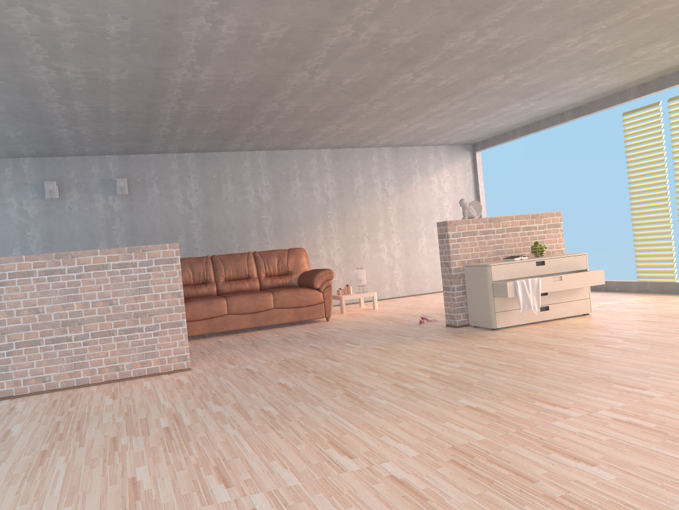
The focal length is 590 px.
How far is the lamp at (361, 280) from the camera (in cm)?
841.7
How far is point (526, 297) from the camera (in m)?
5.248
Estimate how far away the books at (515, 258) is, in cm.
571.0
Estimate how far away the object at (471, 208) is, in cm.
597.7
